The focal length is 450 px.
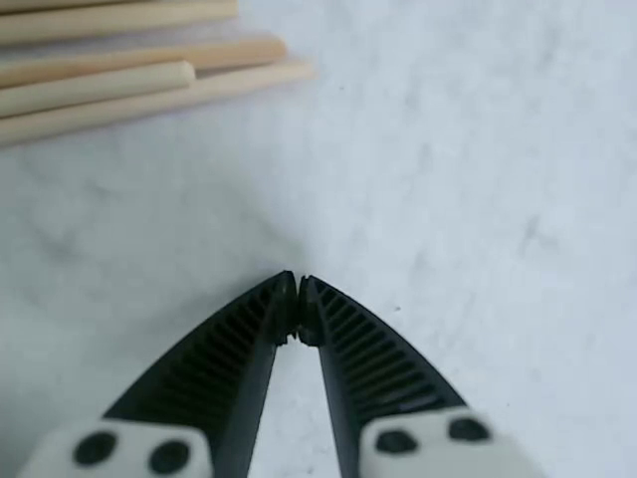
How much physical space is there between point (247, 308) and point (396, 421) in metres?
0.05

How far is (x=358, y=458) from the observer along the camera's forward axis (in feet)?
0.26

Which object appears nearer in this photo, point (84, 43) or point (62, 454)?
point (62, 454)

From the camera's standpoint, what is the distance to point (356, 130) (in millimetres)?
146

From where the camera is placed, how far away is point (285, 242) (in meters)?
0.14

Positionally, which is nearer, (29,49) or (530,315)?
(29,49)

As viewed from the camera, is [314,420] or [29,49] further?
[314,420]

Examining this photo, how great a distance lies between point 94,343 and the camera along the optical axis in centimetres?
13.2

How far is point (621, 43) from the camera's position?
0.17 metres

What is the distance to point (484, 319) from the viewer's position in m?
0.17

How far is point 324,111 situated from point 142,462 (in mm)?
108

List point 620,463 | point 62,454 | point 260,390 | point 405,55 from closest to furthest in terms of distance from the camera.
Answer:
point 62,454, point 260,390, point 405,55, point 620,463

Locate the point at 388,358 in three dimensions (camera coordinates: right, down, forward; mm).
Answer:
(13, 26, 98)

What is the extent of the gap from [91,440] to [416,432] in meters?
0.06

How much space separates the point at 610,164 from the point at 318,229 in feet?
0.41

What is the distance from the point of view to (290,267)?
14.6cm

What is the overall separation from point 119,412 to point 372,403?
47 millimetres

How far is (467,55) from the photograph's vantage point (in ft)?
0.51

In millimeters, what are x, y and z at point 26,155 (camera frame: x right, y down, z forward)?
(-81, -22, 120)

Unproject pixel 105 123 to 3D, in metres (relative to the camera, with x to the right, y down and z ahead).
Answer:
(-0.061, -0.032, 0.124)

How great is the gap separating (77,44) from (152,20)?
21 mm

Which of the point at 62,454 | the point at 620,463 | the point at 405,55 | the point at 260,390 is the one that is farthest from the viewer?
the point at 620,463

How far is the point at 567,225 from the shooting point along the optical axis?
18.0 cm
